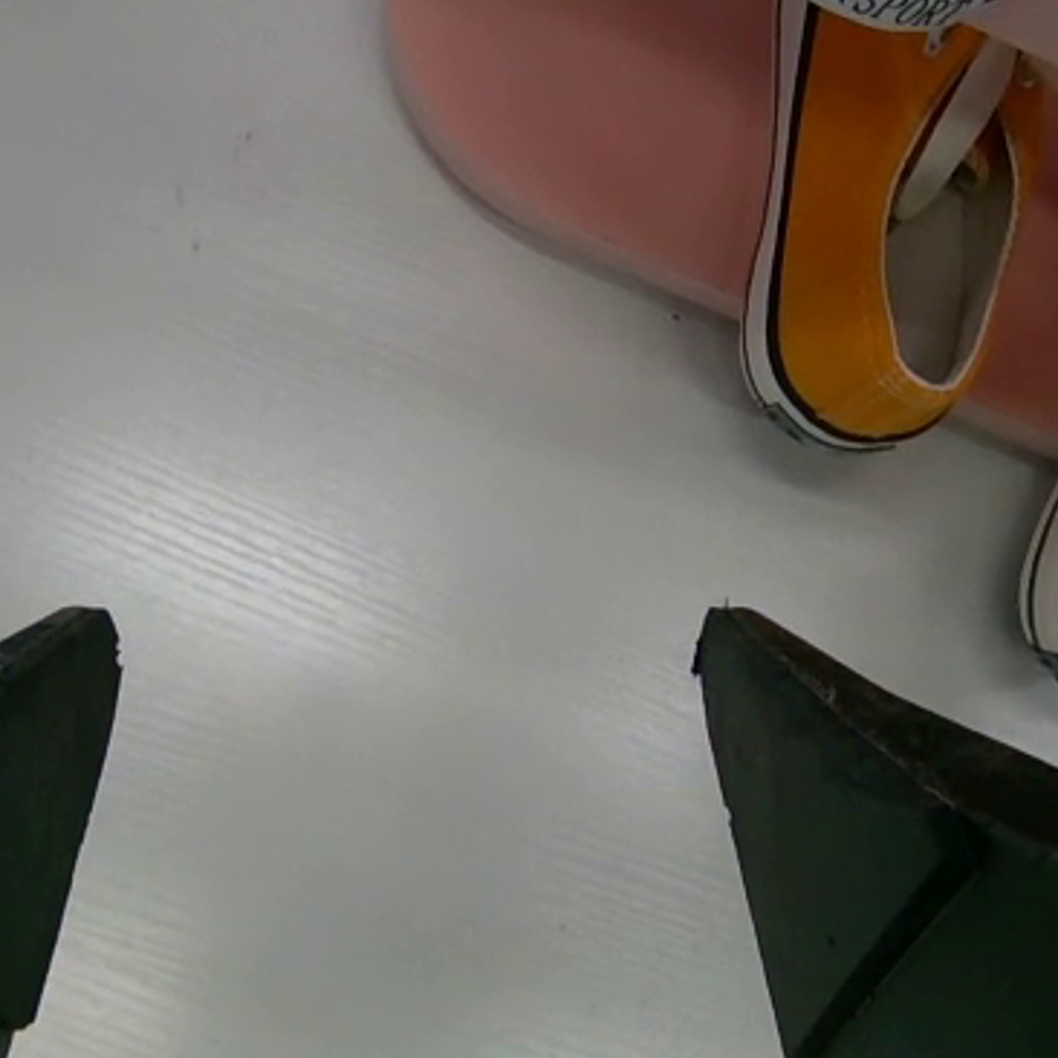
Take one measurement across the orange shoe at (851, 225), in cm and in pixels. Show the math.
Actual size: about 6.9 cm
Edge pixels: (765, 214), (1009, 247)
Size in pixels = sqrt((1009 - 765)^2 + (247 - 214)^2) = 246 px
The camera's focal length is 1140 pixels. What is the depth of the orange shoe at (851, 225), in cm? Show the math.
Depth = focal length * actual size / size in pixels = 1140 * 6.9 / 246 = 32.0 cm
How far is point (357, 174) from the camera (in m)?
0.38
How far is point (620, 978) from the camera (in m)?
0.36
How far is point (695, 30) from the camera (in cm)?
37.5
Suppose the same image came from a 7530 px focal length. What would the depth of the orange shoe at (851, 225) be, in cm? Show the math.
Depth = focal length * actual size / size in pixels = 7530 * 6.9 / 246 = 211.2 cm
